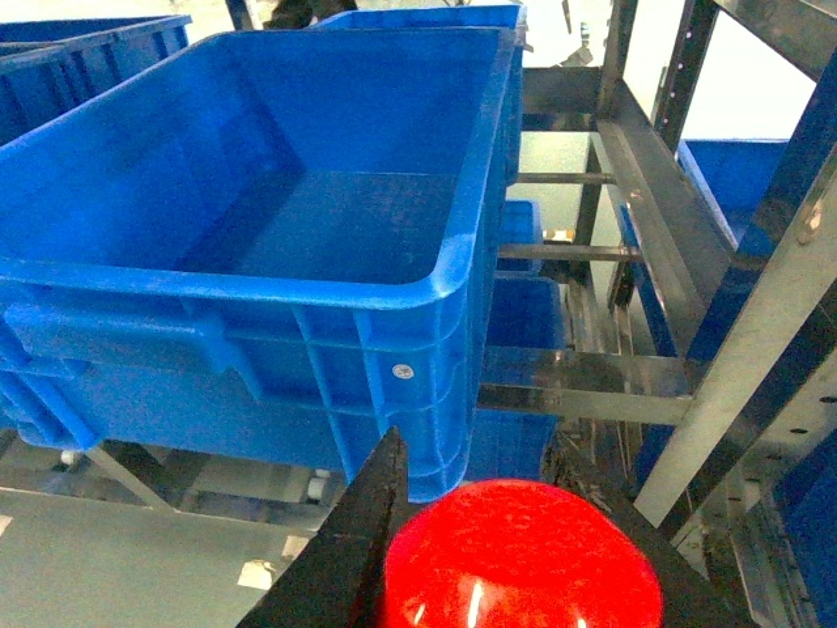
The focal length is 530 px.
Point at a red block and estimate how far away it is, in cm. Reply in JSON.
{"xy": [517, 556], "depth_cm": 6.1}
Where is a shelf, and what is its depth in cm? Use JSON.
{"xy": [733, 355], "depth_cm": 34.0}
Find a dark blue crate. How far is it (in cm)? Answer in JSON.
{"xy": [263, 223], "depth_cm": 57.9}
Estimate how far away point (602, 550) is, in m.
0.073
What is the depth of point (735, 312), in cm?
32.3
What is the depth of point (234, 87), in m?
0.582
